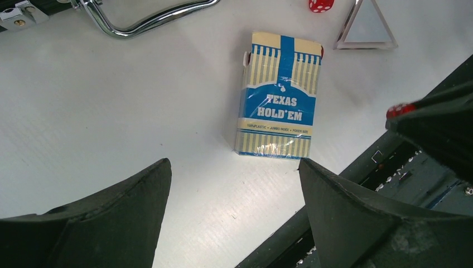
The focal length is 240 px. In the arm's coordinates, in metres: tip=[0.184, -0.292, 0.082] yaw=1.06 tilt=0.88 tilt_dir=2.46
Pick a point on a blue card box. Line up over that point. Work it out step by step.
Blue card box: pixel (279, 95)
Going straight down, the gripper lands at: (219, 152)
Gap right in the picture ≈ 0.049 m
Gap up in the picture ≈ 0.052 m
Picture right, in the arm's axes = (cos(yaw), sin(yaw)) = (cos(1.06), sin(1.06)) = (0.489, 0.872)
Picture up, in the arm's axes = (-sin(yaw), cos(yaw)) = (-0.872, 0.489)
Move = gap right * picture right + gap up * picture up = 0.049 * (0.489, 0.872) + 0.052 * (-0.872, 0.489) = (-0.021, 0.068) m
Goal = tip + move = (0.184, -0.292) + (-0.021, 0.068) = (0.163, -0.224) m
Distance to move = sqrt((-0.021)^2 + 0.068^2) = 0.071 m
Lined up before moving (within 0.02 m)? 0.071 >= 0.02, so no
